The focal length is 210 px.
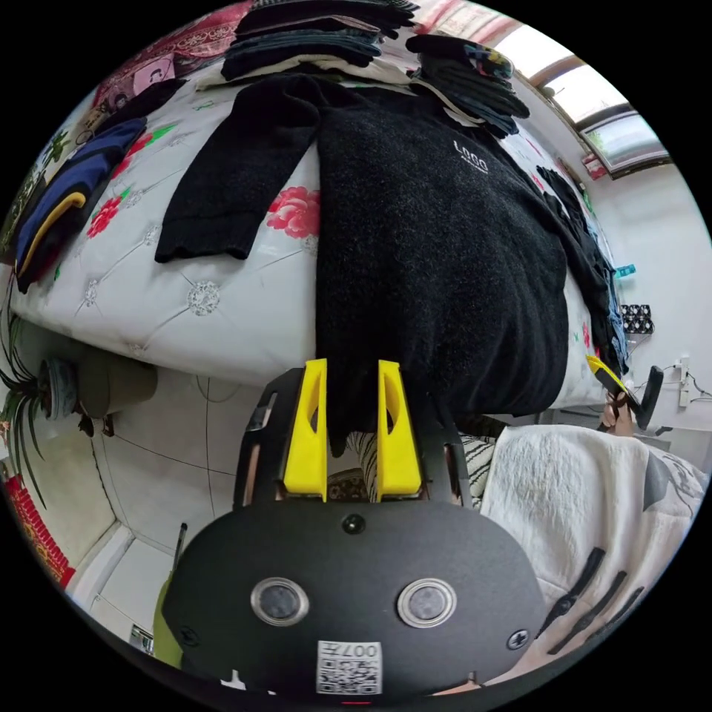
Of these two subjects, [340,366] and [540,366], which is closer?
[340,366]

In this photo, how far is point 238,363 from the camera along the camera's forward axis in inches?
7.36

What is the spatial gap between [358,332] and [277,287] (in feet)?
0.298

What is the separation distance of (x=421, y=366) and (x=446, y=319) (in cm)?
5.9

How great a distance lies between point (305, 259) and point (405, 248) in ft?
0.330

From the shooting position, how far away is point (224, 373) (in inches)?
7.69

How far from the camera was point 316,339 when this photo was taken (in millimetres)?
191

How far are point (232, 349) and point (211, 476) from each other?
44.74 inches

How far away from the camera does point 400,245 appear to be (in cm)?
18.1

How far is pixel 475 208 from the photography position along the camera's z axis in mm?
238

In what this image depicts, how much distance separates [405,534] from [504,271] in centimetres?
33.2

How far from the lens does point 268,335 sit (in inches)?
7.26

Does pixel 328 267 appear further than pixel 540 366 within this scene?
No

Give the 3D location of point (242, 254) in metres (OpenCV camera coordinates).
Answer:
(-0.112, -0.104, 0.166)

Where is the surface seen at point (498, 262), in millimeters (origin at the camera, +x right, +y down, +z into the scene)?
(198, -142, 240)

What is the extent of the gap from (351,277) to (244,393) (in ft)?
3.292

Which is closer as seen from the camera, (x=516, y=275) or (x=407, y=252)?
(x=407, y=252)

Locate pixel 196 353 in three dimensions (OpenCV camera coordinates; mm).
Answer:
(-167, -9, 174)

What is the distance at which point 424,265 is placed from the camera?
7.53 inches

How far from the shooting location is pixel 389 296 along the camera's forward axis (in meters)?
0.182

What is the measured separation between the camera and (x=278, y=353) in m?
0.189
